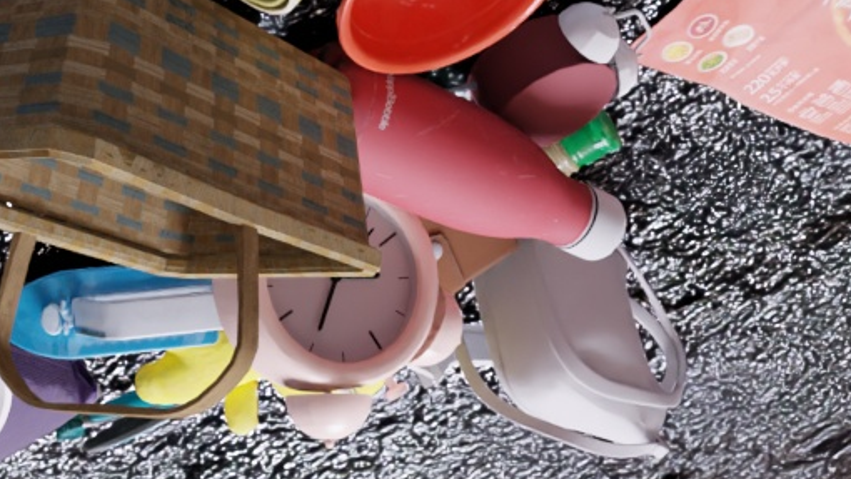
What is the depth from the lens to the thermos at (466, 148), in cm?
90.1
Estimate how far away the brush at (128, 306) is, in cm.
93.9
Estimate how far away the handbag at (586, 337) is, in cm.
111.9
